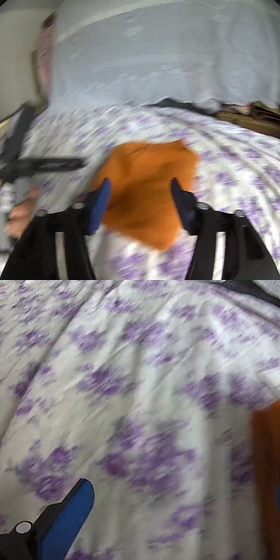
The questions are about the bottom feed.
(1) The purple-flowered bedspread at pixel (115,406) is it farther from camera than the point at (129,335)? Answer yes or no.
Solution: no
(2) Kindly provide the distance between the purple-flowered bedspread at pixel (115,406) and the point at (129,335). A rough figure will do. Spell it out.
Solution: one hundred twenty-one millimetres
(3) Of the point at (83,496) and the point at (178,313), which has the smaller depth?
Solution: the point at (83,496)
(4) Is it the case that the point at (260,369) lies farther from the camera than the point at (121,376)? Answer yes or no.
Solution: yes
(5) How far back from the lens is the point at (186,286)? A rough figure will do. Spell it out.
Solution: three hundred sixty-six millimetres
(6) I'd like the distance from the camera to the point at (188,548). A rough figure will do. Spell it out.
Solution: one hundred twenty-five millimetres
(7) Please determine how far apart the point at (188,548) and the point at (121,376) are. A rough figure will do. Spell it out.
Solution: one hundred sixty-five millimetres
